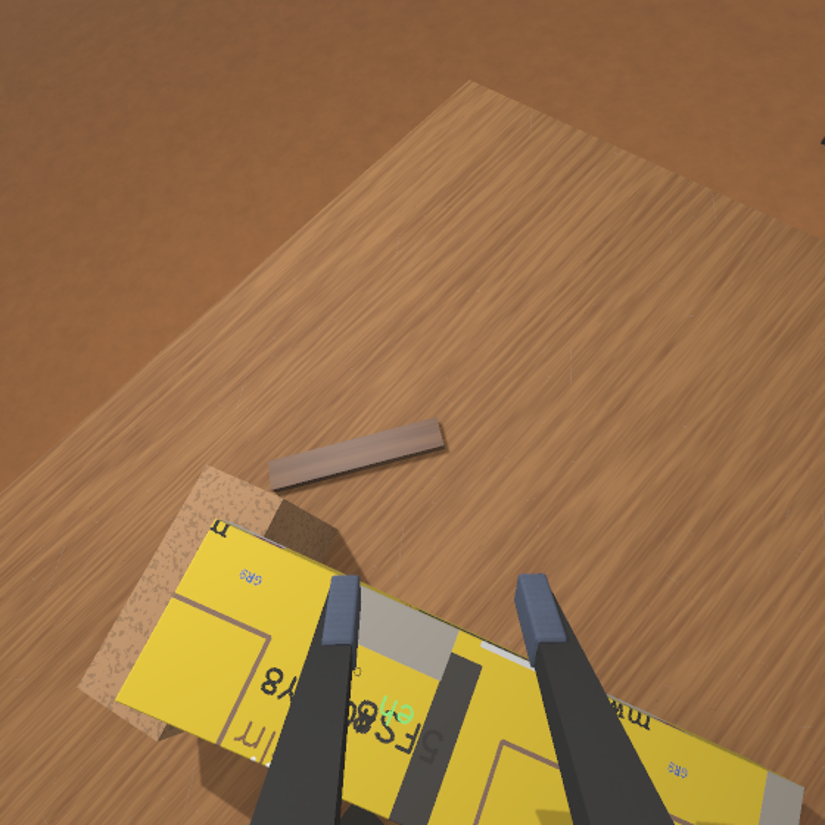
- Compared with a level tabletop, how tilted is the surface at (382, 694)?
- 20 degrees
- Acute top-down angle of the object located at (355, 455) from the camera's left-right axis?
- 12 degrees
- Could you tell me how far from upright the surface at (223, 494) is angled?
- 90 degrees
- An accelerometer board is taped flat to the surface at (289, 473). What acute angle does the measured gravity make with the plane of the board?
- 90 degrees
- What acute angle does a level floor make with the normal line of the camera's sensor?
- 66 degrees
